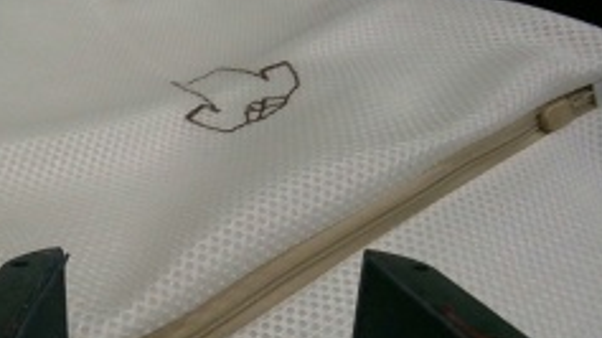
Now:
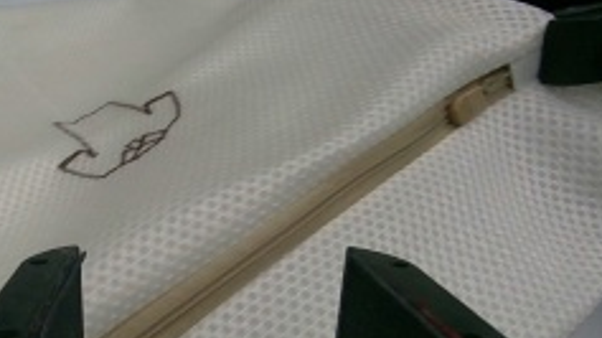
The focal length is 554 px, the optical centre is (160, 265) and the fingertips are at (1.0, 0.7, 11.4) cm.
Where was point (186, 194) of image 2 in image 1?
[315, 157]
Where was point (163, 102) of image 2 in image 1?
[280, 71]
